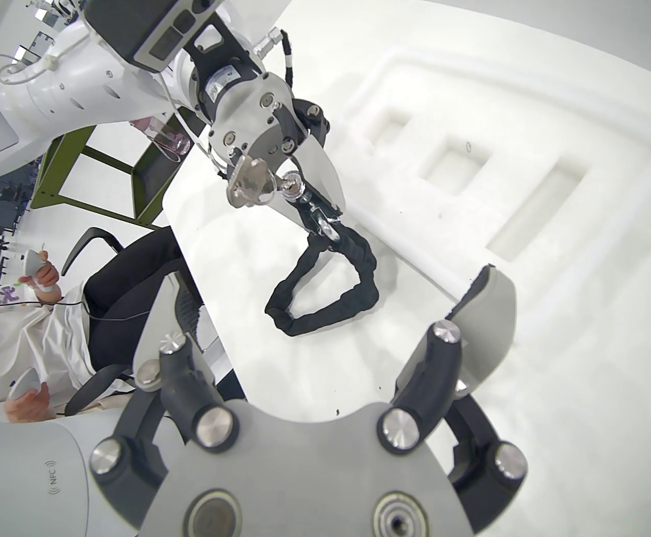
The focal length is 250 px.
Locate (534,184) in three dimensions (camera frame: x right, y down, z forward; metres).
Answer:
(0.180, -0.072, 0.203)

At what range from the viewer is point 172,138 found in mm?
893

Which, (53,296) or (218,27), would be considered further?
(53,296)

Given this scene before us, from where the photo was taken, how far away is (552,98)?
19.9 cm

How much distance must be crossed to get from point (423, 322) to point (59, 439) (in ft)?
1.600

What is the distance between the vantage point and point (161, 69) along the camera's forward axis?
11.9cm

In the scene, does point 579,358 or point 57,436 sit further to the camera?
point 57,436

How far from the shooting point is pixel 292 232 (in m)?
0.371

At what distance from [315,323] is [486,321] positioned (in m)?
0.252

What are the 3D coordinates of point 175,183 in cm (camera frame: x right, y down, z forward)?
(-37.3, -20.9, 57.8)

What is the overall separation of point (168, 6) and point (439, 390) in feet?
0.568

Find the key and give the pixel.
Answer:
(249, 185)

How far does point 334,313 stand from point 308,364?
8.5 centimetres

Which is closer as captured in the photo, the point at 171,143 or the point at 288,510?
the point at 288,510

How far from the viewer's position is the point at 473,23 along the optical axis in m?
0.263

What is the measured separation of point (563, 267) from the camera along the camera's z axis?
18.3cm

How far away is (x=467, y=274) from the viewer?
219 millimetres

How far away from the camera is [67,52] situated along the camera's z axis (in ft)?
0.622
